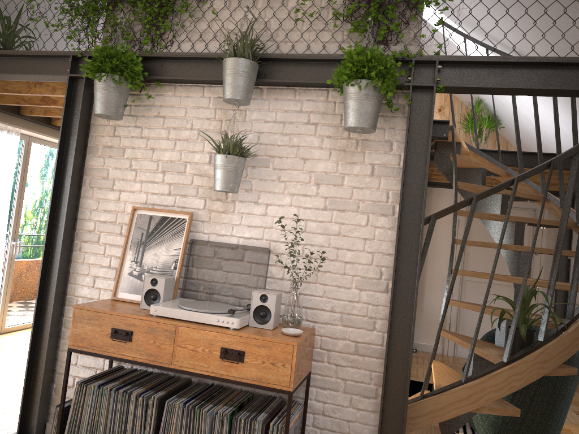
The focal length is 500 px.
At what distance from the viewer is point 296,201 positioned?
9.64 ft

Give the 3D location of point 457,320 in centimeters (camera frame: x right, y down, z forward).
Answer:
(236, 175, 703)

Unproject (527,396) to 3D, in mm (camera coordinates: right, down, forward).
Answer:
(1787, 1513, 3765)

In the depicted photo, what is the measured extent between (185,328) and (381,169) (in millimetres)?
1359

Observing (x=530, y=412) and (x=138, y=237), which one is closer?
(x=138, y=237)

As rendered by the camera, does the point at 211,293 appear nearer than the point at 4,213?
Yes

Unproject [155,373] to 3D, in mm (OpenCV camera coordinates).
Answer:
(-795, 1059, 2977)

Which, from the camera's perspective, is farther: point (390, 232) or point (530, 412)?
point (530, 412)

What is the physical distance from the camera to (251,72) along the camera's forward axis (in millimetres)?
2856

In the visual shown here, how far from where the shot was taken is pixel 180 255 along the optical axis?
3.01m

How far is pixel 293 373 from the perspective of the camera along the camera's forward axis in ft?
7.84

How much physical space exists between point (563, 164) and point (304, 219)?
10.5 feet

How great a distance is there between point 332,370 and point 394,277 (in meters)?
0.64

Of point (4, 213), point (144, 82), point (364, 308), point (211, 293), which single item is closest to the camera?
point (364, 308)

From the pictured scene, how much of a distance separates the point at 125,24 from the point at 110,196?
1.11 meters

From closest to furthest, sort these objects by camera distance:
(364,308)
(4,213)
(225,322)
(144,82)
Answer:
(225,322) < (364,308) < (144,82) < (4,213)

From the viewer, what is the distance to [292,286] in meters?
2.77

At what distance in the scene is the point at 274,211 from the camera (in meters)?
2.97

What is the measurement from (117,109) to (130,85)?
16cm

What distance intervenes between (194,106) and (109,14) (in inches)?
35.7

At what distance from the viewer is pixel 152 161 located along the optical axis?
10.5ft

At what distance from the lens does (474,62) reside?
106 inches

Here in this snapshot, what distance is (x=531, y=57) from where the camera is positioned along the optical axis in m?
2.65
